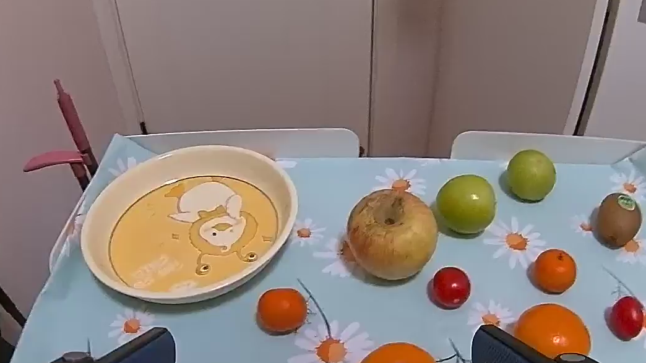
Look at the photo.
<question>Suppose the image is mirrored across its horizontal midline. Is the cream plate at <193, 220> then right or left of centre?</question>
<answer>left</answer>
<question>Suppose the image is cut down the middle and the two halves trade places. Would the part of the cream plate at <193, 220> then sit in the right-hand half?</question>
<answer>yes</answer>
